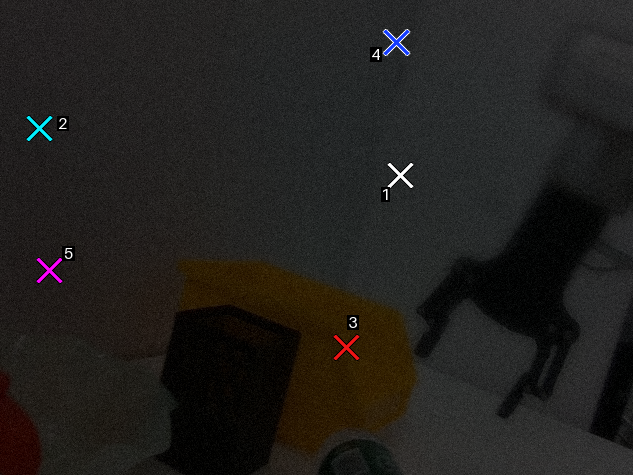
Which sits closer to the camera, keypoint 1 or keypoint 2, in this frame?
Keypoint 2

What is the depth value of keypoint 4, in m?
0.930 m

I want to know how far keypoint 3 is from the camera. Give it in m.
0.494 m

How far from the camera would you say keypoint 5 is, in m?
0.523 m

